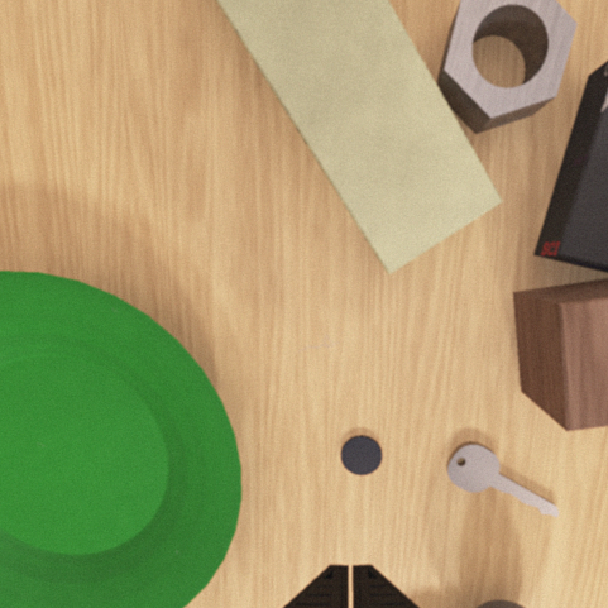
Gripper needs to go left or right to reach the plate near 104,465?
Left

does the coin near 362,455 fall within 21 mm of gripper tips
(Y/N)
N

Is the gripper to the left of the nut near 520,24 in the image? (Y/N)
Y

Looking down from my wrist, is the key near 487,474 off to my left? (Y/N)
N

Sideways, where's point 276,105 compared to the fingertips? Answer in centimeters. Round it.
Left by 3 cm

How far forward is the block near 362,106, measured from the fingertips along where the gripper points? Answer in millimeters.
Roughly 18 mm

